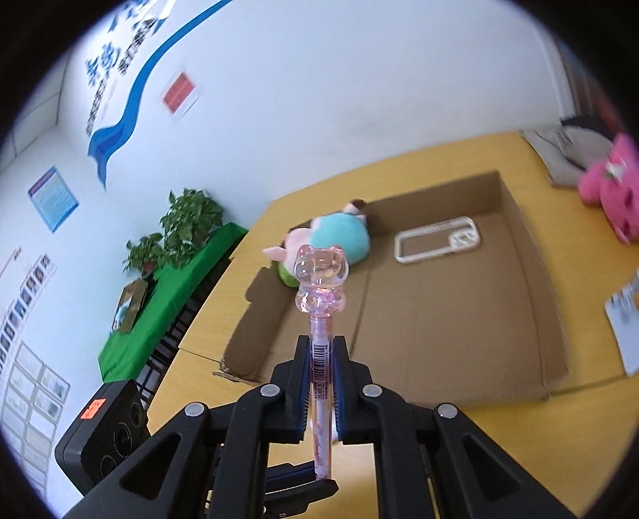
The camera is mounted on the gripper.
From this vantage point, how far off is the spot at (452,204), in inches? 14.7 inches
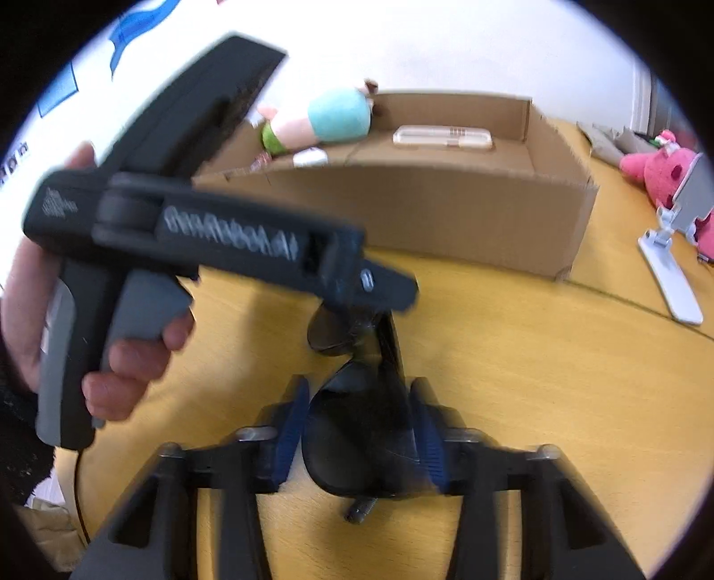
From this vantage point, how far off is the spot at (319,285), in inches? 3.0 inches
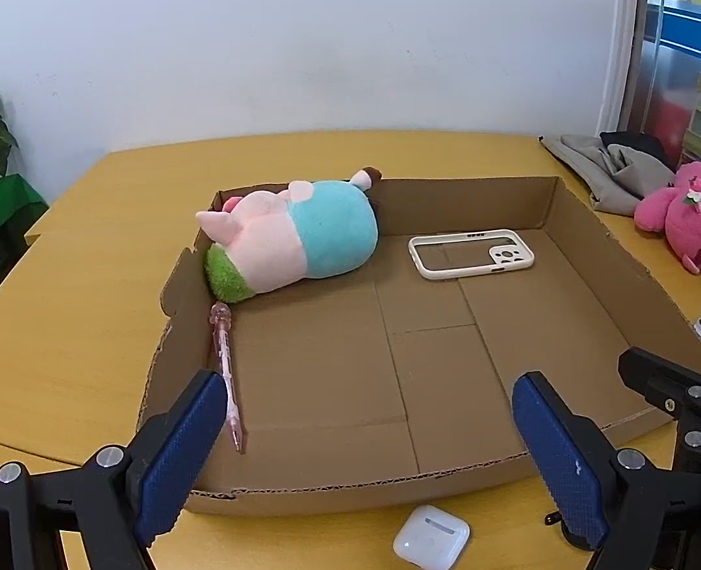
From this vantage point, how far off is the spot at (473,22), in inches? 28.4 inches
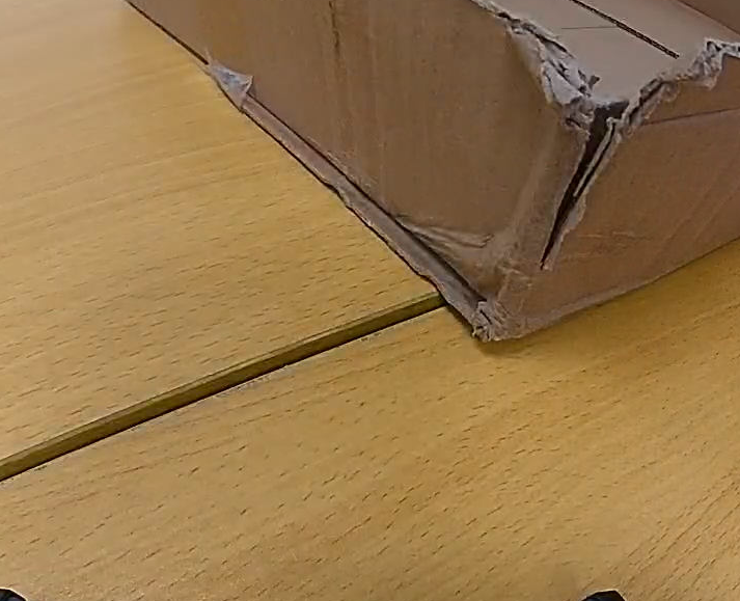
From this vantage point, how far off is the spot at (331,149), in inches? 7.7 inches
